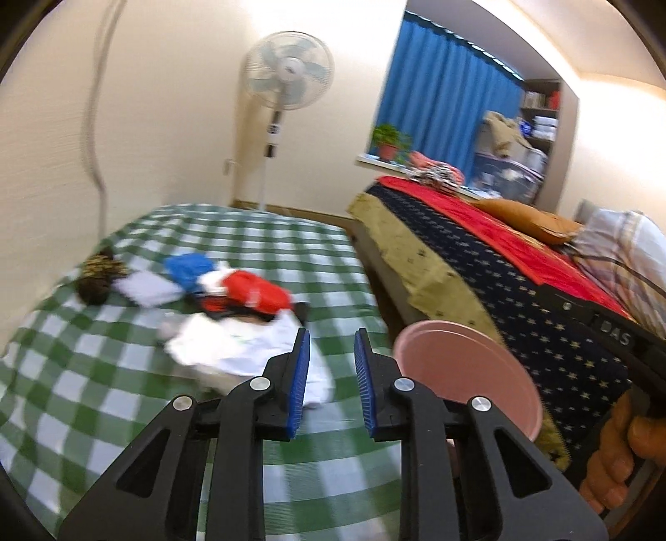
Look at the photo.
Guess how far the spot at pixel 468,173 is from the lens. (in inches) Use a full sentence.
The spot at pixel 468,173 lies at roughly 88.9in from the camera.
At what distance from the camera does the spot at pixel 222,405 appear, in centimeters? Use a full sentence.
The spot at pixel 222,405 sits 6.6cm from the camera.
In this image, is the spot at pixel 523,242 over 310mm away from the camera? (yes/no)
yes
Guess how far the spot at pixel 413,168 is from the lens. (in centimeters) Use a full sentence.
The spot at pixel 413,168 has a depth from the camera of 182.9cm.
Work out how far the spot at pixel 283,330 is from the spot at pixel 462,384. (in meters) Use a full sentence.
In the real scene, the spot at pixel 283,330 and the spot at pixel 462,384 are separated by 0.367m, point to point.
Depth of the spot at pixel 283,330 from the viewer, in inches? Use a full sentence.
The camera sees the spot at pixel 283,330 at a depth of 8.3in.
